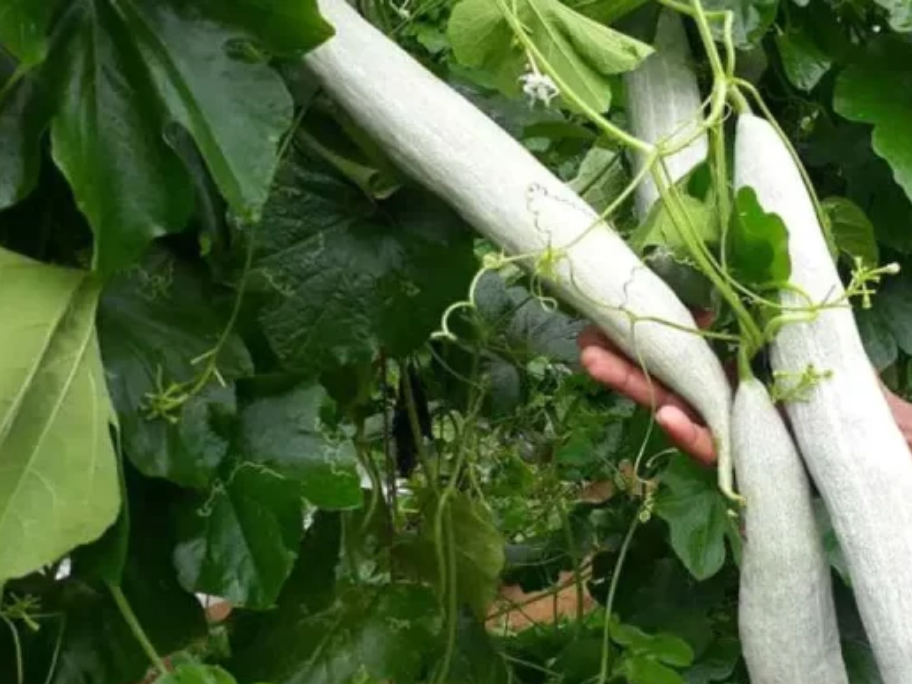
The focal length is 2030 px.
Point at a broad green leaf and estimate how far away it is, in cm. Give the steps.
Location: (165, 359)
Endpoints: (152, 248), (190, 486)
Span in pixels = sqrt((190 - 152)**2 + (486 - 248)**2) = 241 px
True span ~ 13.5 cm
Distance from the camera = focal length * true span / span in pixels = 2030 * 13.5 / 241 = 113.7 cm
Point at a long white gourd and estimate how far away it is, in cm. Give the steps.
Location: (665, 106)
Endpoints: (642, 220), (668, 11)
Span in pixels = sqrt((668 - 642)**2 + (220 - 11)**2) = 211 px
True span ~ 12.5 cm
Distance from the camera = focal length * true span / span in pixels = 2030 * 12.5 / 211 = 120.3 cm
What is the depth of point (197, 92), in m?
1.034
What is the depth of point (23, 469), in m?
1.013
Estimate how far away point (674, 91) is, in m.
1.206
